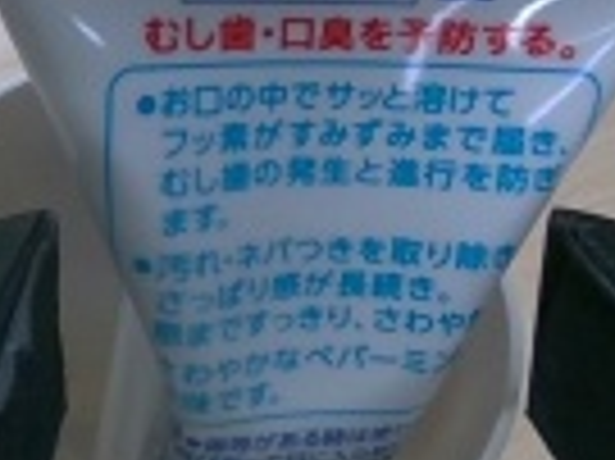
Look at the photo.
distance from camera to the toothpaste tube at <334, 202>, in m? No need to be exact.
0.08
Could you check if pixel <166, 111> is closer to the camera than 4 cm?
no
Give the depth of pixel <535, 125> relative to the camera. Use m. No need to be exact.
0.08
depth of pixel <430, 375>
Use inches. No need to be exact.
4
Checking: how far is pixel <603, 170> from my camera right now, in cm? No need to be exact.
29
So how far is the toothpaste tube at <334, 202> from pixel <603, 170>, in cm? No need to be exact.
22
